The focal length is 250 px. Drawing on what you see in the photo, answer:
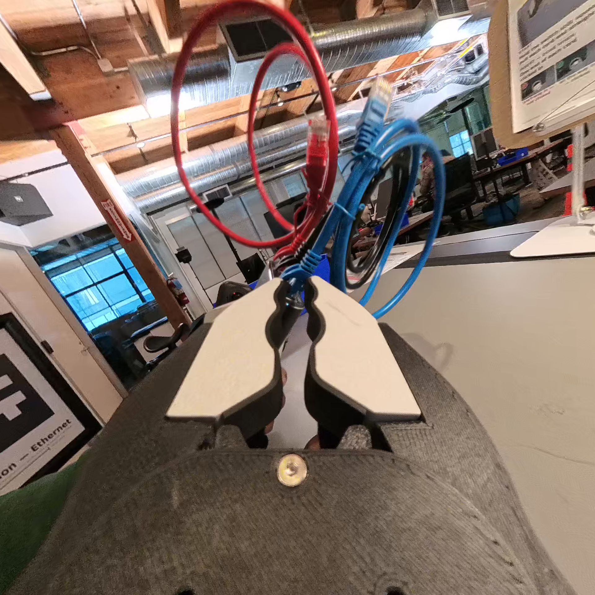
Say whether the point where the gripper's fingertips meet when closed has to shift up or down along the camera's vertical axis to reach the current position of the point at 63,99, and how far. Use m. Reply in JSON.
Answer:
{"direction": "up", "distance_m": 1.856}

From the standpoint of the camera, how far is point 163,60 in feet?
6.805

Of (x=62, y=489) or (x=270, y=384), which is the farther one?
(x=62, y=489)

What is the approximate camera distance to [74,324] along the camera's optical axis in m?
3.454

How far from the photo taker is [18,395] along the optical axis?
47.3 cm

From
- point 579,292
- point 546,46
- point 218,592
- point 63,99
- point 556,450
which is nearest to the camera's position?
point 218,592

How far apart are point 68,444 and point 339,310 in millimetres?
701

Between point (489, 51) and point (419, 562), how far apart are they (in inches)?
26.33

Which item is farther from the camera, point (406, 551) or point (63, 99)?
point (63, 99)

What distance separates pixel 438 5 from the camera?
117.56 inches

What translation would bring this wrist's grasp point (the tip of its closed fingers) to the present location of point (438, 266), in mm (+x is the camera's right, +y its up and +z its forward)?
(278, 53, 347)

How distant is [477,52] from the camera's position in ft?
16.251

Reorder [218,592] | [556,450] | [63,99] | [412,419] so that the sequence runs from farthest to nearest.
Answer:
[63,99]
[556,450]
[412,419]
[218,592]

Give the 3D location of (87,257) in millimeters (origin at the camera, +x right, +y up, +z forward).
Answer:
(-3974, 753, 4719)

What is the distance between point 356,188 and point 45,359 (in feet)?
2.374

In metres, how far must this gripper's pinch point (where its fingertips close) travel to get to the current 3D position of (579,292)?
0.309

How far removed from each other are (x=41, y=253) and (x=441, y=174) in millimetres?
5514

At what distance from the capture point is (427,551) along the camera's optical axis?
0.132 ft

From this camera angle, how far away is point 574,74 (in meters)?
0.335

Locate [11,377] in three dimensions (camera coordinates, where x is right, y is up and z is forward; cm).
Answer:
(-54.2, -15.2, 47.3)

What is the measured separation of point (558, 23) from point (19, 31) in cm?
364.5

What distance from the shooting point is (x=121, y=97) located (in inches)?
98.85

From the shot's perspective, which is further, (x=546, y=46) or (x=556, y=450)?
(x=546, y=46)

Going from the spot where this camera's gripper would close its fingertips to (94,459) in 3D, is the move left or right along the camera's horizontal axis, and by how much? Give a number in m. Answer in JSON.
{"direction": "left", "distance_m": 0.044}

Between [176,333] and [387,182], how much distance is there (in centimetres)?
293.0

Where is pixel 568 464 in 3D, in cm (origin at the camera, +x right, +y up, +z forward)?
(14.8, -9.1, 13.6)

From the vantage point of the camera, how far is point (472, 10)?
332.0cm
